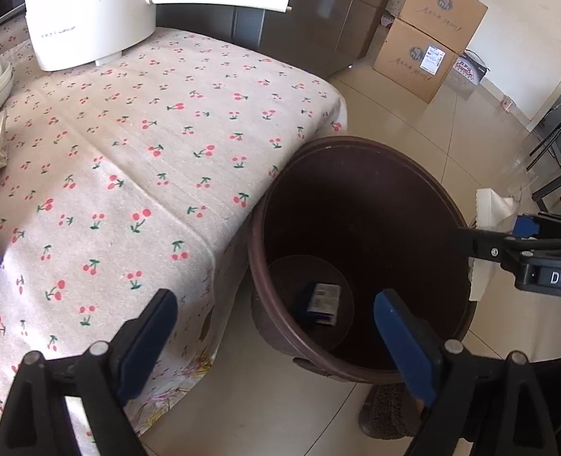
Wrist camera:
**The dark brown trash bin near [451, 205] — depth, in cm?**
The depth is 28.0 centimeters.

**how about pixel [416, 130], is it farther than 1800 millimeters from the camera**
No

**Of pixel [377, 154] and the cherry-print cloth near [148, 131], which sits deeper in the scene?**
Probably pixel [377, 154].

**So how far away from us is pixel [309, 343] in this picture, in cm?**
Pixel [309, 343] sits about 17.5 centimeters away.

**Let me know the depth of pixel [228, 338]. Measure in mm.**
Pixel [228, 338] sits about 425 millimeters away.

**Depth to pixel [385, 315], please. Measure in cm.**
I'd say 9.6 centimeters.

